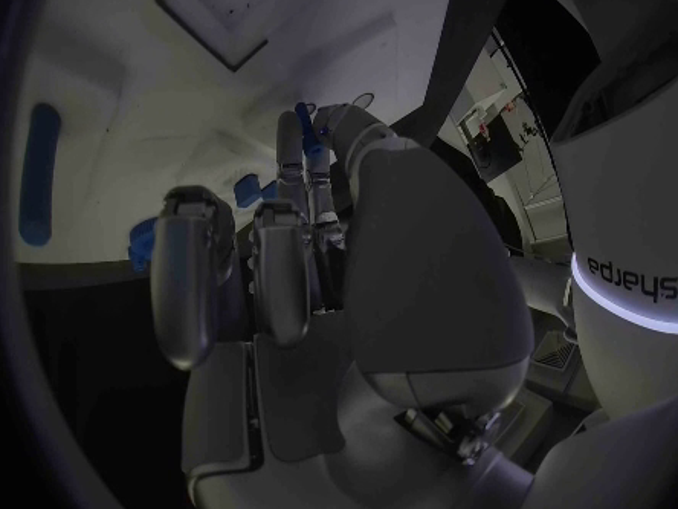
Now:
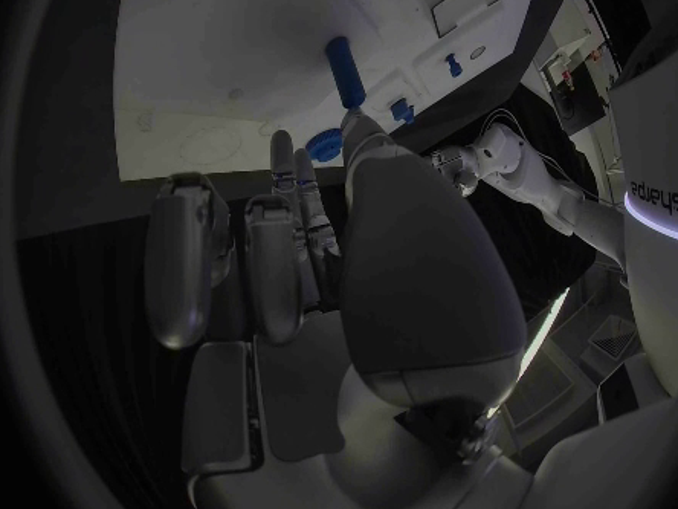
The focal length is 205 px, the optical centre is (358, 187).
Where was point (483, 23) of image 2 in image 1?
[358, 47]
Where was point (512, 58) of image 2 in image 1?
[422, 111]
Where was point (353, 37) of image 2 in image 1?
[60, 98]
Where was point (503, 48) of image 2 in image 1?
[407, 96]
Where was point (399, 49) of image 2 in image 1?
[197, 102]
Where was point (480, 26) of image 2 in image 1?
[353, 53]
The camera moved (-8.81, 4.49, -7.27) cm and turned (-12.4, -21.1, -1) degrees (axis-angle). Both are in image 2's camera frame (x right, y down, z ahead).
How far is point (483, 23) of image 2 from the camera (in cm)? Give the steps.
Same point in image 1: (358, 47)
Lens distortion: too large to triangulate
Depth by eye ~ 16.1 cm
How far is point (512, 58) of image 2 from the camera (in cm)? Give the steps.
Same point in image 1: (422, 111)
Lens distortion: too large to triangulate
Depth by eye ~ 28.9 cm
